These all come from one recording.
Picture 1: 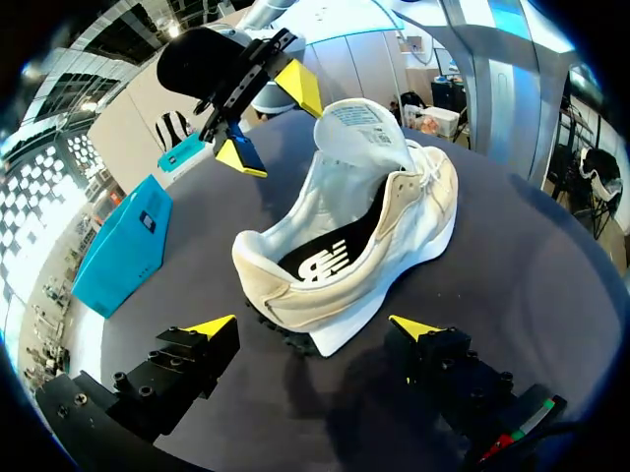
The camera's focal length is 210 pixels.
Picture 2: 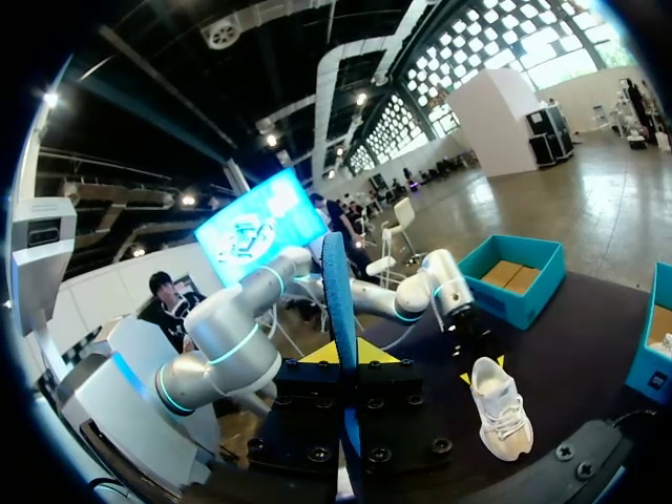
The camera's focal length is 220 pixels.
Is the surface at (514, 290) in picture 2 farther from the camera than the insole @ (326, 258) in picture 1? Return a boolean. true
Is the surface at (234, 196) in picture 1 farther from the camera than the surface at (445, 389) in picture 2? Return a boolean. false
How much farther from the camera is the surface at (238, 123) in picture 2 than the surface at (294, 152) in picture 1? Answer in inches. 139.3 inches
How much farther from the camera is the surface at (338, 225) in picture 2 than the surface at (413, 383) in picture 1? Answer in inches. 113.1 inches
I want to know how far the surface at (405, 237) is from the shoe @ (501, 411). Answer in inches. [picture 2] 124.3 inches
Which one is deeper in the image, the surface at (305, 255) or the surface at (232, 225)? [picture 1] the surface at (232, 225)
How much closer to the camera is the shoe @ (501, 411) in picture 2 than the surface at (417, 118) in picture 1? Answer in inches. 59.3 inches
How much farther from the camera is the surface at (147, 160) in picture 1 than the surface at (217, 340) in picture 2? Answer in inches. 53.2 inches
